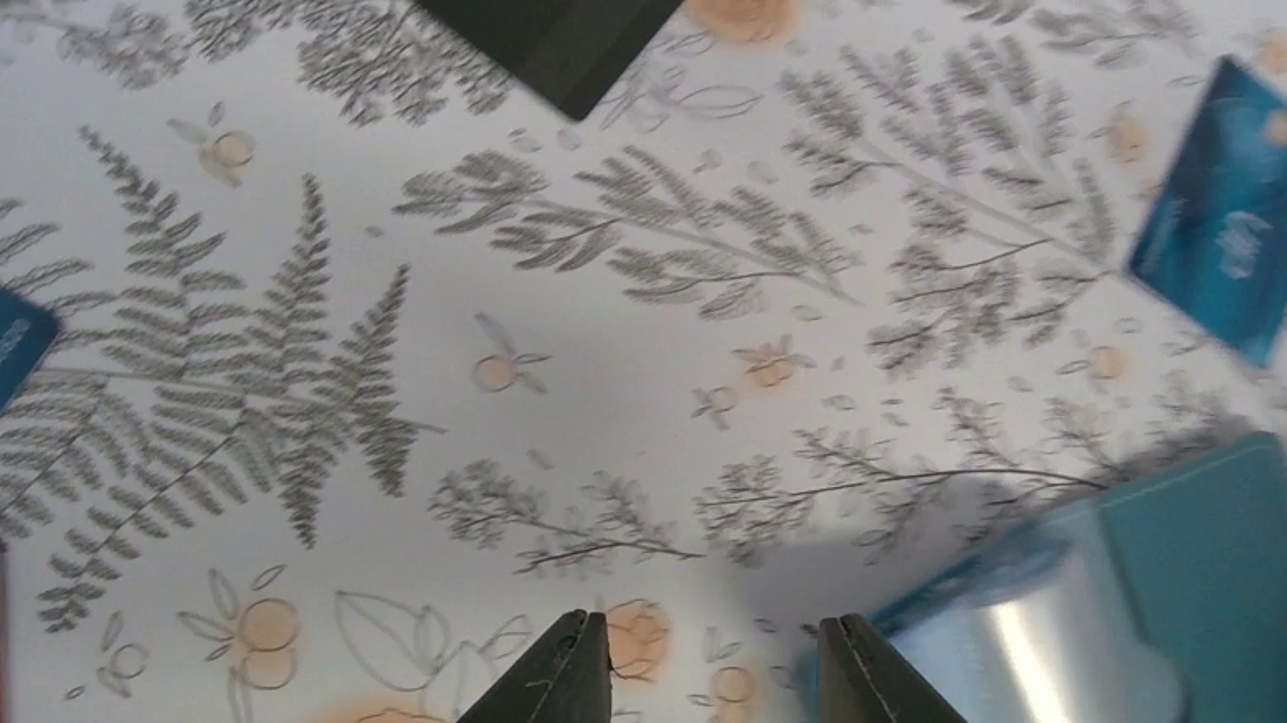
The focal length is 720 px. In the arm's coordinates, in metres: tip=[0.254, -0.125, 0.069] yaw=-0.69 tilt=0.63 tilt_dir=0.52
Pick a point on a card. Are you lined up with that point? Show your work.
Card: at (1223, 246)
Going straight down, the gripper lands at: (645, 593)
Gap right in the image ≈ 0.171 m
Gap up in the image ≈ 0.092 m
Image right, in the arm's axes = (cos(yaw), sin(yaw)) = (cos(-0.69), sin(-0.69)) = (0.771, -0.637)
Image up, in the arm's axes = (-sin(yaw), cos(yaw)) = (0.637, 0.771)
Move = gap right × image right + gap up × image up = 0.171 × (0.771, -0.637) + 0.092 × (0.637, 0.771) = (0.190, -0.038) m
Goal = tip + move = (0.254, -0.125) + (0.190, -0.038) = (0.444, -0.163) m
Length of the move = √(0.190² + (-0.038)²) = 0.194 m
Lined up (within 0.02 m)? 0.194 ≥ 0.02, so no
